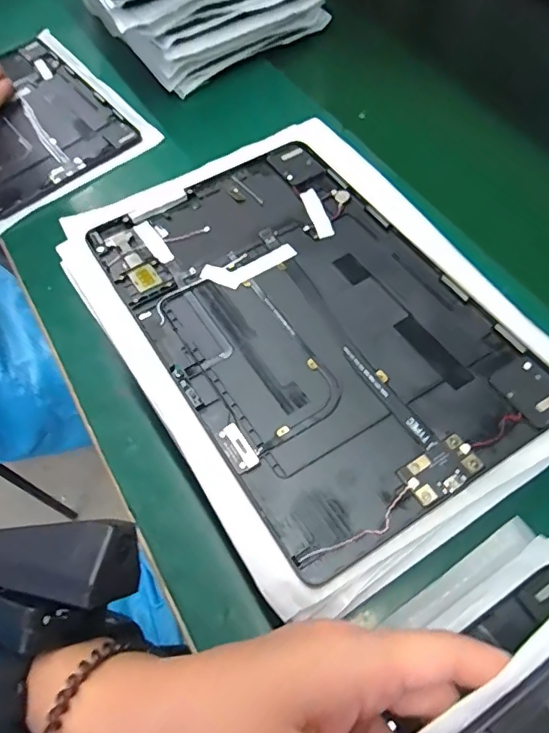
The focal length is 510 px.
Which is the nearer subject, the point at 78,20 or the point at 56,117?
the point at 56,117

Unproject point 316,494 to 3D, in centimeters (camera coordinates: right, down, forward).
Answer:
(2.0, 6.0, 23.5)

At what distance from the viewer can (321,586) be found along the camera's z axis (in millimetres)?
214

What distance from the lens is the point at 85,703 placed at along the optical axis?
0.17 meters

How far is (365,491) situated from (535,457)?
8.7cm

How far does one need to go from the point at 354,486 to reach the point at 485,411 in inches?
3.11

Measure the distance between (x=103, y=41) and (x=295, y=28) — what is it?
282mm

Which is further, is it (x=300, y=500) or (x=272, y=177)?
(x=272, y=177)

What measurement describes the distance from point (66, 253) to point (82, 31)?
56.6 centimetres

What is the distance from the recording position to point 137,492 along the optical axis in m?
0.35

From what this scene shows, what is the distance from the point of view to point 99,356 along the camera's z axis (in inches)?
16.22

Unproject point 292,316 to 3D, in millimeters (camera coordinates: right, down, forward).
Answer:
(11, -28, 295)

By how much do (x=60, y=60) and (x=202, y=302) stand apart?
49.1cm

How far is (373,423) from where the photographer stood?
255 millimetres

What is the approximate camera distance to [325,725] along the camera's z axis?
15.4cm

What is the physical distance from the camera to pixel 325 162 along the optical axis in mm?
362

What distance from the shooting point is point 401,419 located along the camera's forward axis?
257mm

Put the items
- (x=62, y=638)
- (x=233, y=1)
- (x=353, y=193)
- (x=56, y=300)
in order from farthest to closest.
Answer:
(x=233, y=1) > (x=56, y=300) > (x=353, y=193) > (x=62, y=638)

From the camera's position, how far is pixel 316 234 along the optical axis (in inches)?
12.89

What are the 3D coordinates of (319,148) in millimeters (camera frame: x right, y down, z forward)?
(32, -152, 370)

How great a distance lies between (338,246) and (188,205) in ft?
0.35

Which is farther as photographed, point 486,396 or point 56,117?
point 56,117

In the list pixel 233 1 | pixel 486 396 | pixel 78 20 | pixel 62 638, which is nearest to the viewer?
pixel 62 638
